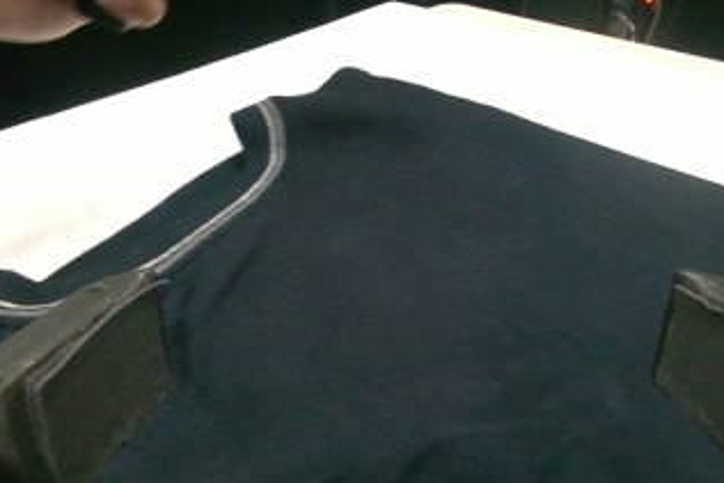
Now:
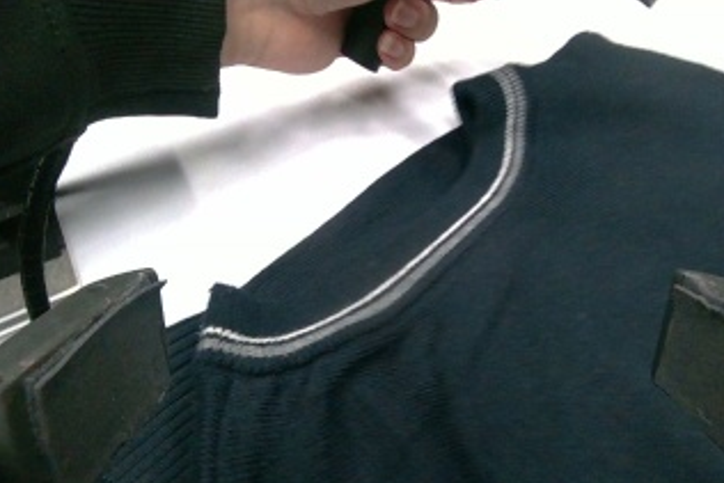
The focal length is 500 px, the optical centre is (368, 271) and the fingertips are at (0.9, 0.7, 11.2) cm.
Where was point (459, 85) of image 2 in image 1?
[233, 117]
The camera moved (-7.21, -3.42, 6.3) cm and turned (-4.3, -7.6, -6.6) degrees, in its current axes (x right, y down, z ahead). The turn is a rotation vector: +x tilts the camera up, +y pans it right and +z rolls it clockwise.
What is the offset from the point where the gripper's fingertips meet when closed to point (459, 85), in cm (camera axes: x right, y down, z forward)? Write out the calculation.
In image 1: (233, 117)
Lens distortion: small
Corrected for the turn = (233, 117) rotated by (4.3, 7.6, 6.6) degrees = (320, 68)
Shift in x = 320 − 459 = -139 px
Pixels from centre = 320 − 368 = -48 px
Depth = (focal length × move right − pixels from centre × move ahead) / shift = (500 × (-7.21) − (-48) × 6.3) / (-139) = (-3605 − (-302.4)) / (-139) = -3302.6 / (-139) = 23.8 cm
Right of the camera = (x − centre x) × depth / focal length = (459 − 368) × 23.8 / 500 = 4.3 cm
Down from the camera = (y − centre y) × depth / focal length = (85 − 271) × 23.8 / 500 = -8.9 cm
Offset = (right, down, depth) − fingertips = (4.3, -8.9, 23.8) − (0.9, 0.7, 11.2) = (3.4, -9.6, 12.6) cm
Between the fingers? no
